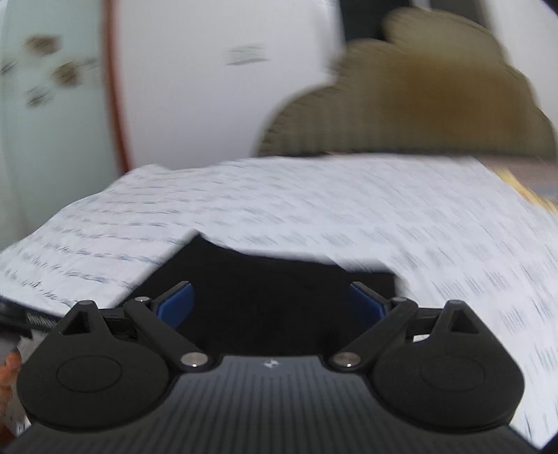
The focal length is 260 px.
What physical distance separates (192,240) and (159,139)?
1.095 m

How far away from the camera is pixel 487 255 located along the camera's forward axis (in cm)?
26.2

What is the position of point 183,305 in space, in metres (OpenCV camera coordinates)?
(-0.046, 0.037, 0.119)

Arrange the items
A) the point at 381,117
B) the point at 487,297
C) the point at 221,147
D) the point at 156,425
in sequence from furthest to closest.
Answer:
the point at 221,147 > the point at 381,117 > the point at 487,297 > the point at 156,425

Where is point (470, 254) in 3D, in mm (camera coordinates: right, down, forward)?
(255, 33, 271)

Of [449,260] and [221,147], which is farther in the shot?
[221,147]

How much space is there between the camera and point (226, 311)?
239mm

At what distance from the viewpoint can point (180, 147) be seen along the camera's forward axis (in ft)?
4.039

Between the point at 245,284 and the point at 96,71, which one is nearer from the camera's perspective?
the point at 245,284

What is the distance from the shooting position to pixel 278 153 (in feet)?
3.719

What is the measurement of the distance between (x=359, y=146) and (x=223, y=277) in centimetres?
98.9

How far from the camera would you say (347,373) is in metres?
0.055

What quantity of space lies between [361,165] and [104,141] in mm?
1388

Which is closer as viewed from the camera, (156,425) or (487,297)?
(156,425)

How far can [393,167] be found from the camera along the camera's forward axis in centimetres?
63.9

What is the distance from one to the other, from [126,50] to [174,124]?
62.7 centimetres

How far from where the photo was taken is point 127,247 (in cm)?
40.3

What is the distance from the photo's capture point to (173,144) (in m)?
1.230

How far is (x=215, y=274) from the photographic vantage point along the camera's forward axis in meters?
0.302

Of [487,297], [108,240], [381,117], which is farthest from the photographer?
[381,117]

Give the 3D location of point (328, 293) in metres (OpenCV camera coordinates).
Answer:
(0.051, 0.064, 0.253)

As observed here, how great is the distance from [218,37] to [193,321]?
4.271 ft

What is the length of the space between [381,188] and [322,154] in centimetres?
64.3
